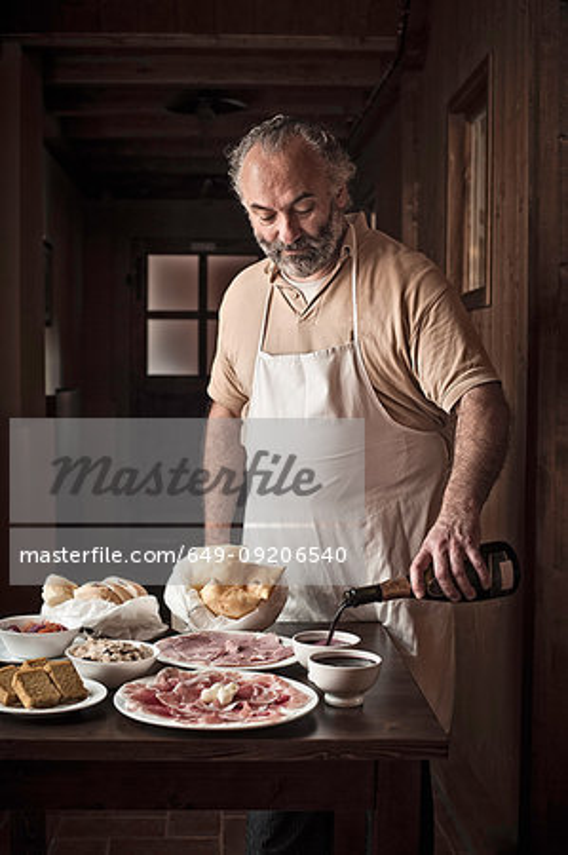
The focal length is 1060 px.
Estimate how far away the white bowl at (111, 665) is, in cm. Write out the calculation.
Edge pixels: (65, 653), (156, 661)
Real size ≈ 15.3 cm
Size in pixels = √((156 - 65)² + (661 - 653)²) = 91 px
Distance from the camera = focal length × real size / size in pixels = 1060 × 15.3 / 91 = 178.2 cm
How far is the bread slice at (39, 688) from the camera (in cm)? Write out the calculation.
Edge pixels: (12, 688), (57, 688)
Real size ≈ 6.8 cm
Size in pixels = 57 - 12 = 45 px
Distance from the camera = focal length × real size / size in pixels = 1060 × 6.8 / 45 = 160.2 cm
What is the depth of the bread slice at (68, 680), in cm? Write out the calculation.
Edge pixels: (55, 659), (76, 702)
Real size ≈ 7.5 cm
Size in pixels = √((76 - 55)² + (702 - 659)²) = 48 px
Distance from the camera = focal length × real size / size in pixels = 1060 × 7.5 / 48 = 165.6 cm
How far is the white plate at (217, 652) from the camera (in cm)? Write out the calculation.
Edge pixels: (154, 648), (294, 652)
Real size ≈ 24.7 cm
Size in pixels = √((294 - 154)² + (652 - 648)²) = 140 px
Distance from the camera = focal length × real size / size in pixels = 1060 × 24.7 / 140 = 187.0 cm
